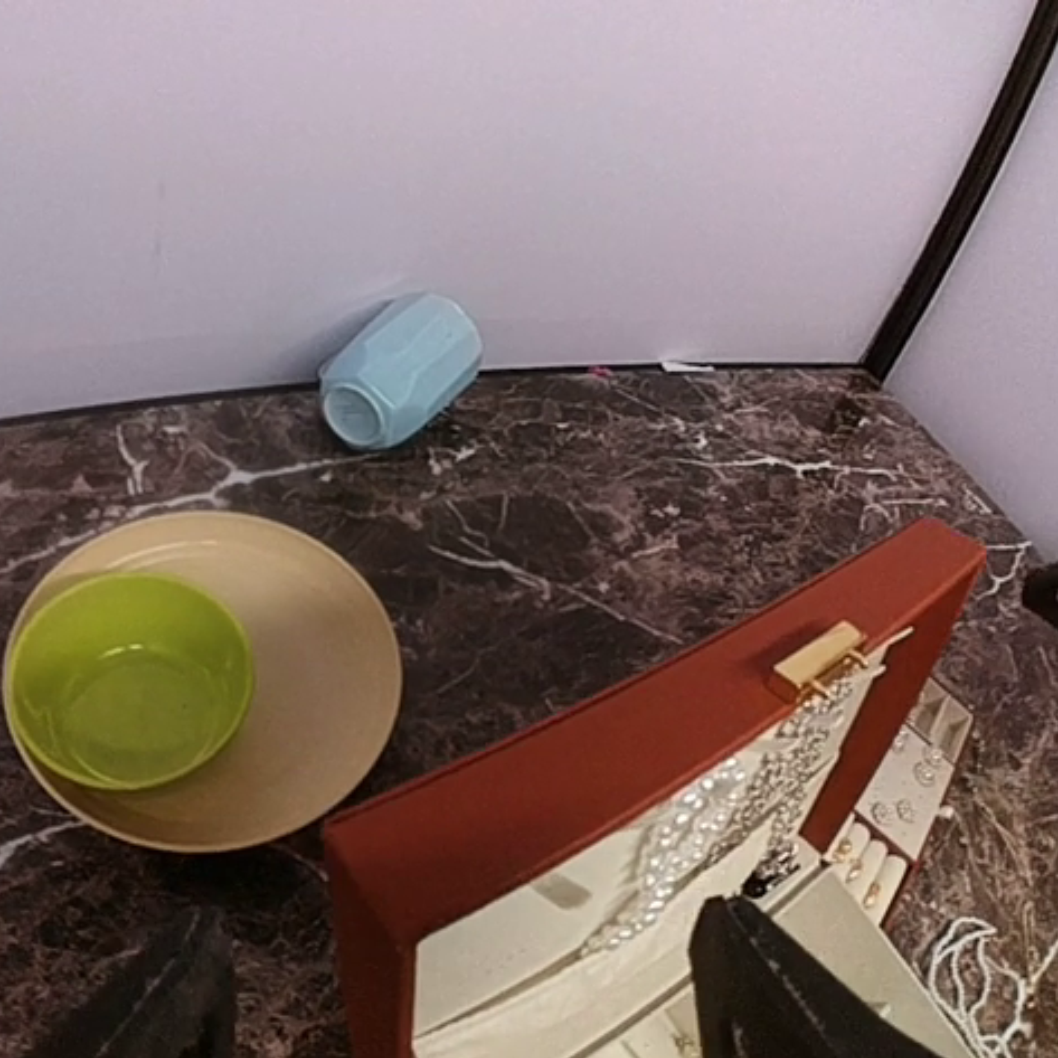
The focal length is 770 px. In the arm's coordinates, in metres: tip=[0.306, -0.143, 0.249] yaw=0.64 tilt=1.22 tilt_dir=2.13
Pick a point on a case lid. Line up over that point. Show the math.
Case lid: at (439, 848)
Going straight down, the gripper lands at: (415, 1000)
Gap right in the picture ≈ 0.001 m
Gap up in the picture ≈ 0.025 m
Picture right, in the arm's axes = (cos(yaw), sin(yaw)) = (cos(0.64), sin(0.64)) = (0.802, 0.597)
Picture up, in the arm's axes = (-sin(yaw), cos(yaw)) = (-0.597, 0.802)
Move = gap right × picture right + gap up × picture up = 0.001 × (0.802, 0.597) + 0.025 × (-0.597, 0.802) = (-0.014, 0.021) m
Goal = tip + move = (0.306, -0.143) + (-0.014, 0.021) = (0.292, -0.122) m
Length of the move = √((-0.014)² + 0.021²) = 0.025 m
Lined up to begin with (within 0.02 m)? 0.025 ≥ 0.02, so no
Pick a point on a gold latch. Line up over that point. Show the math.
Gold latch: at (833, 654)
Going straight down, the gripper lands at: (415, 1000)
Gap right in the picture ≈ 0.093 m
Gap up in the picture ≈ 0.072 m
Picture right, in the arm's axes = (cos(yaw), sin(yaw)) = (cos(0.64), sin(0.64)) = (0.802, 0.597)
Picture up, in the arm's axes = (-sin(yaw), cos(yaw)) = (-0.597, 0.802)
Move = gap right × picture right + gap up × picture up = 0.093 × (0.802, 0.597) + 0.072 × (-0.597, 0.802) = (0.032, 0.113) m
Goal = tip + move = (0.306, -0.143) + (0.032, 0.113) = (0.338, -0.030) m
Length of the move = √(0.032² + 0.113²) = 0.117 m
Lined up to begin with (within 0.02 m)? 0.117 ≥ 0.02, so no
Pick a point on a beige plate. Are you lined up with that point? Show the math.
Beige plate: at (320, 716)
Going straight down, the gripper lands at: (415, 1000)
Gap right in the picture ≈ -0.018 m
Gap up in the picture ≈ 0.175 m
Picture right, in the arm's axes = (cos(yaw), sin(yaw)) = (cos(0.64), sin(0.64)) = (0.802, 0.597)
Picture up, in the arm's axes = (-sin(yaw), cos(yaw)) = (-0.597, 0.802)
Move = gap right × picture right + gap up × picture up = -0.018 × (0.802, 0.597) + 0.175 × (-0.597, 0.802) = (-0.119, 0.130) m
Goal = tip + move = (0.306, -0.143) + (-0.119, 0.130) = (0.187, -0.013) m
Length of the move = √((-0.119)² + 0.130²) = 0.176 m
Lined up (within 0.02 m)? 0.176 ≥ 0.02, so no
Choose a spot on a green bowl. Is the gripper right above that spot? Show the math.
Green bowl: at (133, 669)
Going straight down, the gripper lands at: (415, 1000)
Gap right in the picture ≈ -0.114 m
Gap up in the picture ≈ 0.178 m
Picture right, in the arm's axes = (cos(yaw), sin(yaw)) = (cos(0.64), sin(0.64)) = (0.802, 0.597)
Picture up, in the arm's axes = (-sin(yaw), cos(yaw)) = (-0.597, 0.802)
Move = gap right × picture right + gap up × picture up = -0.114 × (0.802, 0.597) + 0.178 × (-0.597, 0.802) = (-0.198, 0.075) m
Goal = tip + move = (0.306, -0.143) + (-0.198, 0.075) = (0.108, -0.068) m
Length of the move = √((-0.198)² + 0.075²) = 0.212 m
Lined up (within 0.02 m)? 0.212 ≥ 0.02, so no
